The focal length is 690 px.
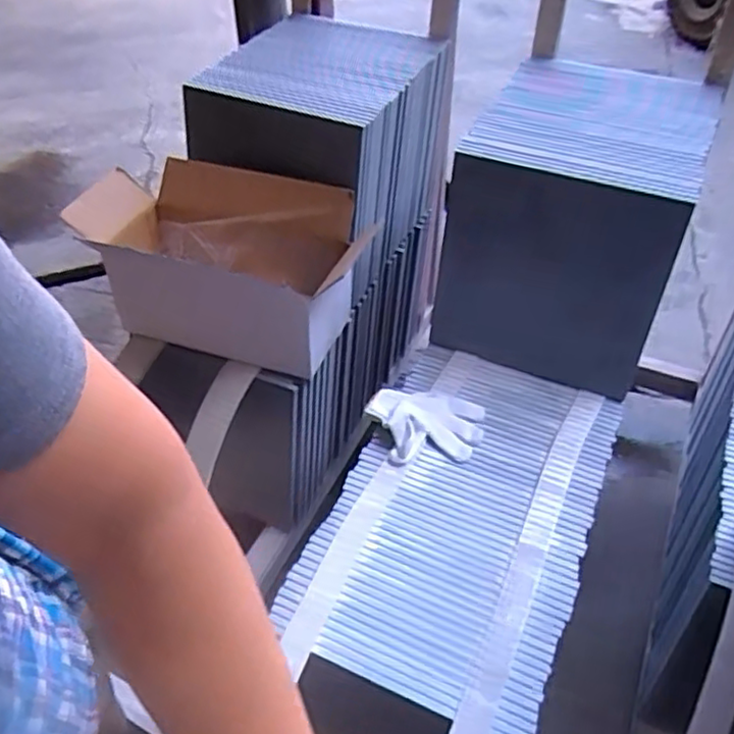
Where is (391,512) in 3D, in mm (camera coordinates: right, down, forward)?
(32, 185, 883)

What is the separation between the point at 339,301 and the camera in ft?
3.442

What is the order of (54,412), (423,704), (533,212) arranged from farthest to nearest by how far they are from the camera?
(533,212), (423,704), (54,412)

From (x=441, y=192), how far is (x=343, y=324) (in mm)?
444

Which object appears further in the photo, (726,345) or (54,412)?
(726,345)

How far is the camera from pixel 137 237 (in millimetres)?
1145

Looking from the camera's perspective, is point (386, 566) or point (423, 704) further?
point (386, 566)

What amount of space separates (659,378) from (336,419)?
0.731 meters

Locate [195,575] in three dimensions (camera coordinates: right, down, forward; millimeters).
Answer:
(-76, 92, 308)

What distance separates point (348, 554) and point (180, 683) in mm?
532

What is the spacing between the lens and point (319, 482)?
1.235 metres

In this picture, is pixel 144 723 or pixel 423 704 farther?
pixel 144 723

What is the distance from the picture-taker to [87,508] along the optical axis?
290 mm

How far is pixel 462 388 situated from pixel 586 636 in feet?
1.908

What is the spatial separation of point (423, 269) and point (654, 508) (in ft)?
2.341

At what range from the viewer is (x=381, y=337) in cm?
141.9

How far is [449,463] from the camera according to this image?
94.2 cm

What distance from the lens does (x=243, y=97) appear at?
3.546 ft

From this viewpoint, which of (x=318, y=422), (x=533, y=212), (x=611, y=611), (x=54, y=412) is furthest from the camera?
(x=611, y=611)

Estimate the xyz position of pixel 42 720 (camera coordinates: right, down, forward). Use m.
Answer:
(-0.237, 0.257, 0.506)

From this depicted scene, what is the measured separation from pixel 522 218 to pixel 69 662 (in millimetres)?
755

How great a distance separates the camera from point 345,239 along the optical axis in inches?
40.79

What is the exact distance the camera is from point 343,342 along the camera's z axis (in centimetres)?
118.4
